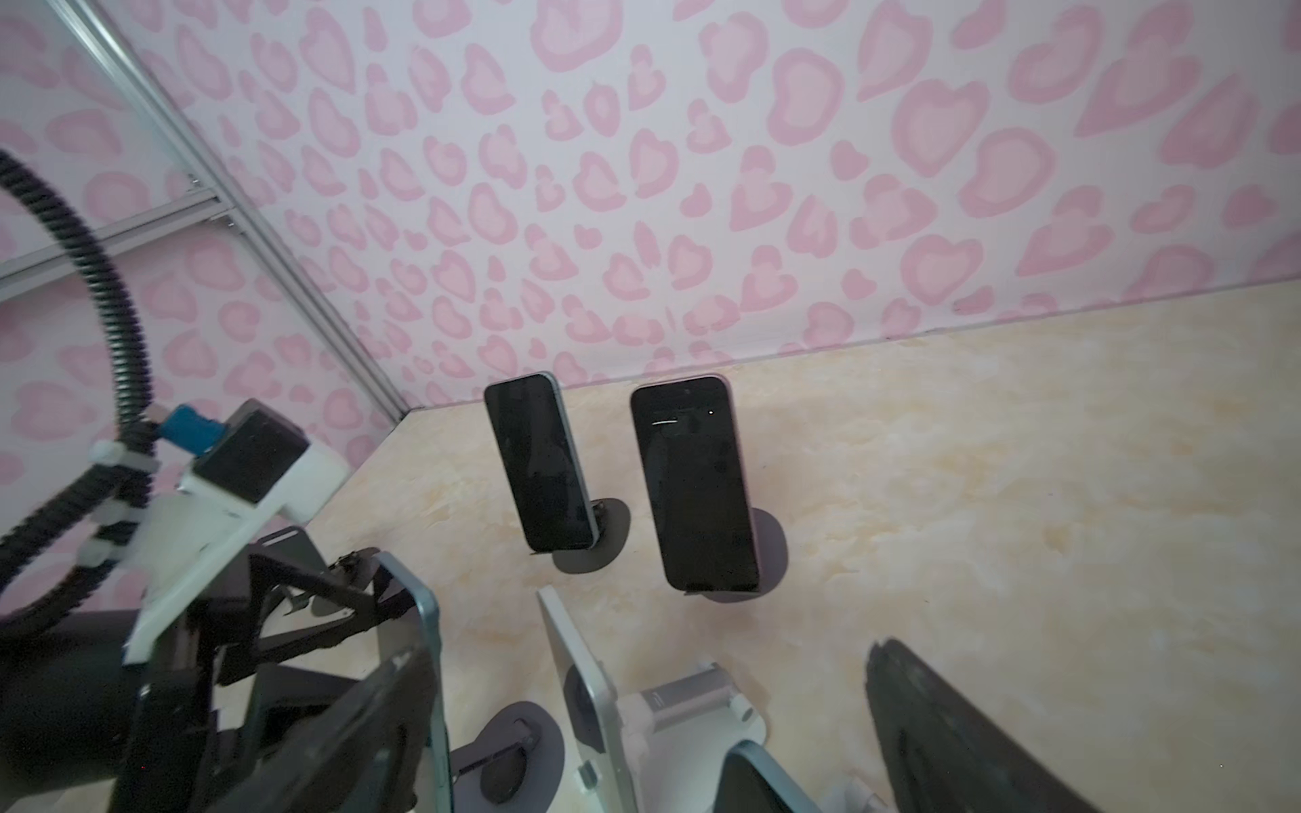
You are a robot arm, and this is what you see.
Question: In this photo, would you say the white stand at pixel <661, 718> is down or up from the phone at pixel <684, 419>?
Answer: down

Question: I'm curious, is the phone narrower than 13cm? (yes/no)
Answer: yes

